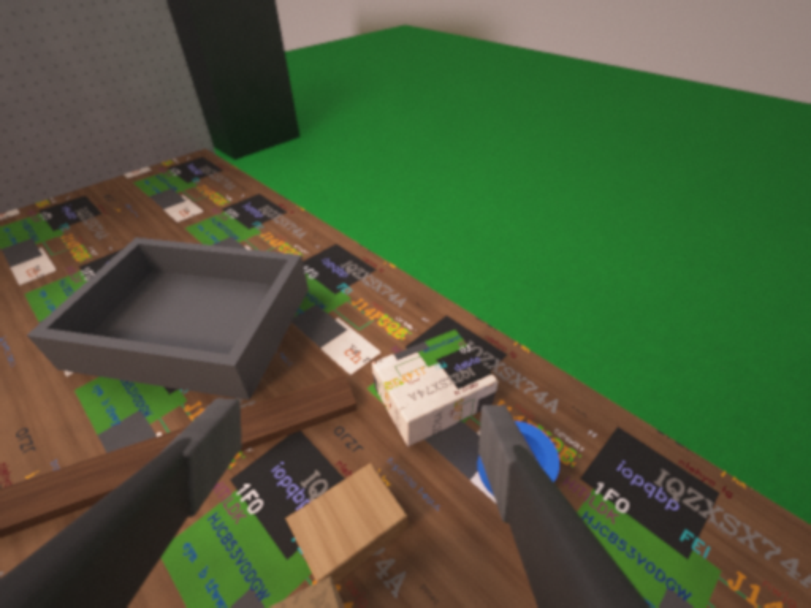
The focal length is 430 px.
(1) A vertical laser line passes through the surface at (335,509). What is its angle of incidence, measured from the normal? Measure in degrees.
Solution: 0°
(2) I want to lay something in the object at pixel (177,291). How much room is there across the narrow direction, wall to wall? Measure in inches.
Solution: 4.3 inches
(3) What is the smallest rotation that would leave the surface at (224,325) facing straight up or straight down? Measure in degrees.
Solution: 0°
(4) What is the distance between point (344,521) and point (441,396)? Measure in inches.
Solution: 3.7 inches
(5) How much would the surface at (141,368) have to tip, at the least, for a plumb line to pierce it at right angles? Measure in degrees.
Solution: 90°
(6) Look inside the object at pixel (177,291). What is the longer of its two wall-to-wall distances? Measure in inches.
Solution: 5.7 inches
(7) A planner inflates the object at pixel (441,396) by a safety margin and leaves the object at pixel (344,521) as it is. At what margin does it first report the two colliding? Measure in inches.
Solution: 1.2 inches
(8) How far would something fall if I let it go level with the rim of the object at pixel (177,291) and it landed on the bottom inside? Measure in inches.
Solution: 1.2 inches
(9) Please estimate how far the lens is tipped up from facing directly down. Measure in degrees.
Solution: 47°
